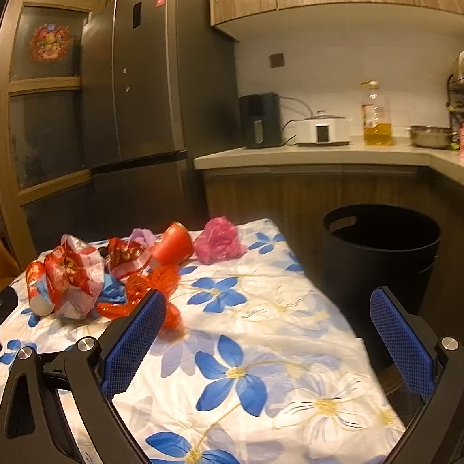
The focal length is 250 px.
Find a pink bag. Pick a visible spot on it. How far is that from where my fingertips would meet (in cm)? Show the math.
Where the fingertips would meet: at (268, 291), depth: about 12.9 cm
Pink bag: at (219, 243), depth: about 48.8 cm
Forward = object depth - fingertip depth = 48.8 - 12.9 = 35.9 cm
Right of the fingertips: about -9.4 cm
Down from the fingertips: about 0.5 cm
Total distance = sqrt(forward^2 + right^2 + down^2) = sqrt(35.9^2 + (-9.4)^2 + 0.5^2) = 37.1 cm
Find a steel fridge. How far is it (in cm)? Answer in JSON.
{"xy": [161, 97], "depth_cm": 88.0}
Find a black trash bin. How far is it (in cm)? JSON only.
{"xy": [368, 261], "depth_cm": 33.1}
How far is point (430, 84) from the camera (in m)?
1.065
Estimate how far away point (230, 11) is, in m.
0.946
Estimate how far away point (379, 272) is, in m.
0.328
